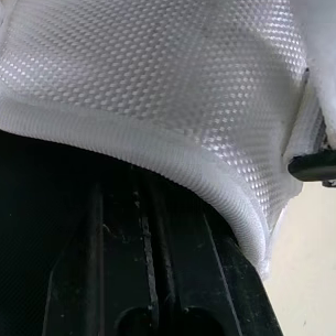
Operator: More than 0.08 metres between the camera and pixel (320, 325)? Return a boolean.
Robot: True
